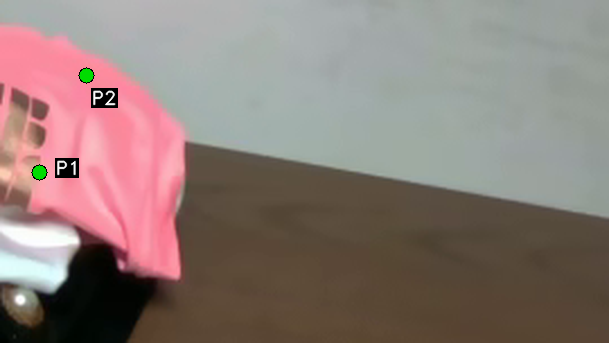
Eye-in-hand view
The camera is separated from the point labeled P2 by 394 millimetres.
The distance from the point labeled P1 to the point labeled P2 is 88 millimetres.
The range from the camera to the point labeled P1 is 321 millimetres.
